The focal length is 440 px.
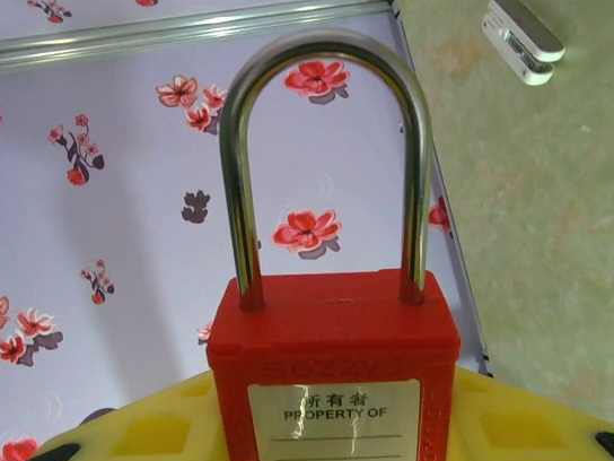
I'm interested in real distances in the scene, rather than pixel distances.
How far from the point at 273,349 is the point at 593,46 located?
16.79 inches

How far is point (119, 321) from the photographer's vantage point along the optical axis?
72.2 centimetres

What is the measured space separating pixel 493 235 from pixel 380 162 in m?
0.272

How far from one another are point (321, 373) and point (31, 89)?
842mm

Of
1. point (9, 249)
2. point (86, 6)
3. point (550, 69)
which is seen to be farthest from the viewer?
point (9, 249)

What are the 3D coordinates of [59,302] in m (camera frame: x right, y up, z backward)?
(-0.392, -0.113, -0.714)

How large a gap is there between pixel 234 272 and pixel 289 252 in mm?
99

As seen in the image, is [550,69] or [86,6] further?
[86,6]

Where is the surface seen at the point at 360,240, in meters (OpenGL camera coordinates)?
(0.095, -0.017, -0.775)

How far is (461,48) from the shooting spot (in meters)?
0.557

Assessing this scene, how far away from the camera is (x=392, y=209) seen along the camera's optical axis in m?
0.785

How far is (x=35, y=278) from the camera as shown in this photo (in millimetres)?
712

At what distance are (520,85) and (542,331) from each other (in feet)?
0.966

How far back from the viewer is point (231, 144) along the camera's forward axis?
0.200ft

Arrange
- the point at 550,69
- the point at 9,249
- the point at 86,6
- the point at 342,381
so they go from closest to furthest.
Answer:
the point at 342,381 < the point at 550,69 < the point at 86,6 < the point at 9,249

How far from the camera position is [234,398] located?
0.220 feet

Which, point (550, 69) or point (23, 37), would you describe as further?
point (23, 37)

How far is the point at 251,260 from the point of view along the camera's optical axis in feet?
0.223

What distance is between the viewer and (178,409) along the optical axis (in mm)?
76

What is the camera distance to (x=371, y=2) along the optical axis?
0.782 m

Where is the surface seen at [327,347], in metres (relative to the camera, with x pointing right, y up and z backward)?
(0.003, -0.016, -0.061)

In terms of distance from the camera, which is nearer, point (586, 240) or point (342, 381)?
point (342, 381)

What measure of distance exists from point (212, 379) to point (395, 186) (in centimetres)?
73.2
